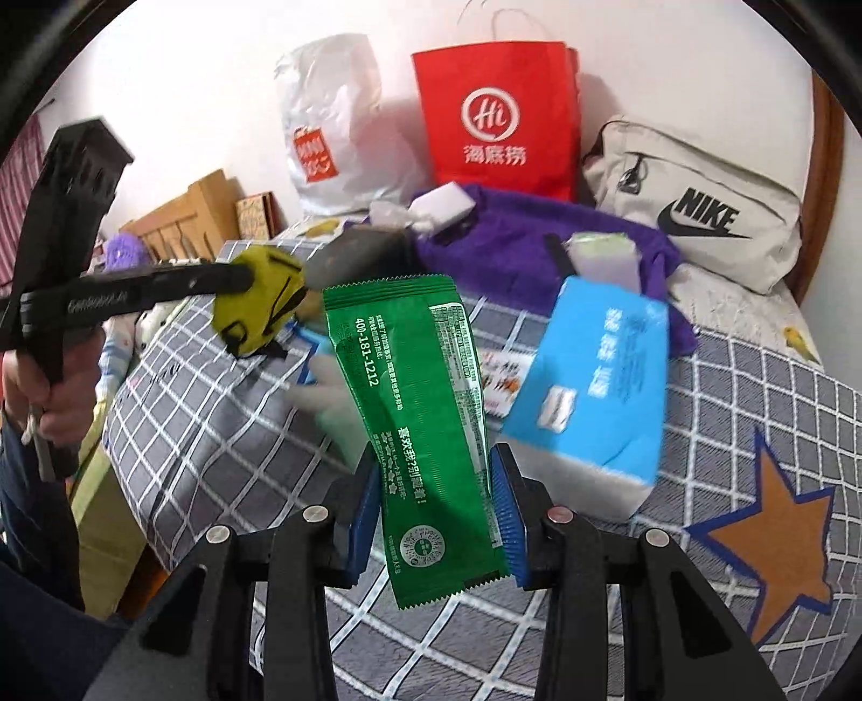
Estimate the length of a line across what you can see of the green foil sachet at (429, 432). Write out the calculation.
Real size ~ 4.1 cm
Edges: (372, 447), (484, 419)
Size in pixels = sqrt((484 - 372)**2 + (447 - 419)**2) = 115 px
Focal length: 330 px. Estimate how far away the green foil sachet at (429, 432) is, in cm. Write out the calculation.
Depth = focal length * real size / size in pixels = 330 * 4.1 / 115 = 11.8 cm
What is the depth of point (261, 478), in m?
0.216
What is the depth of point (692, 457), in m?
0.180
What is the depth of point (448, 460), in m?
0.111
